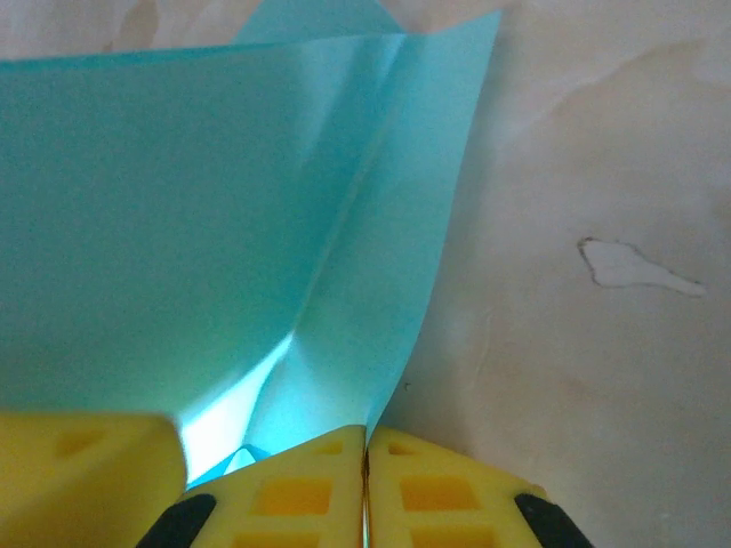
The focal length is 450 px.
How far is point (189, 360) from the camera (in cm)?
9.1
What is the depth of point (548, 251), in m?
0.072
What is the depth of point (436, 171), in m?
0.083
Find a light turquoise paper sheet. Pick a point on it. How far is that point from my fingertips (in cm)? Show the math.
Where the fingertips would meet: pixel (368, 448), depth ≈ 9.3 cm
Light turquoise paper sheet: pixel (292, 159), depth ≈ 8.4 cm
Ahead = object depth − fingertip depth = 8.4 − 9.3 = -0.9 cm
Right of the fingertips ≈ -1.4 cm
Down from the fingertips ≈ -5.8 cm
Total distance = √(ahead² + right² + down²) = √((-0.9)² + (-1.4)² + (-5.8)²) = 6.0 cm
